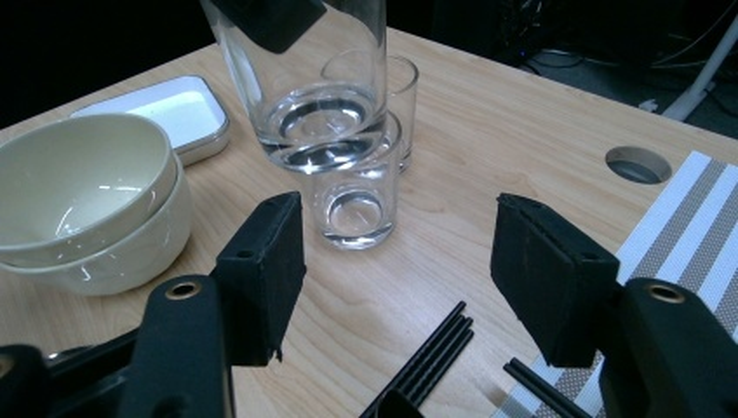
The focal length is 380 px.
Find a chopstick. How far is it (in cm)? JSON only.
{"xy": [416, 378], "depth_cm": 21.3}
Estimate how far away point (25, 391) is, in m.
0.051
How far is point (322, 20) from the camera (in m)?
0.122
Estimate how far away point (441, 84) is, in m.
0.433
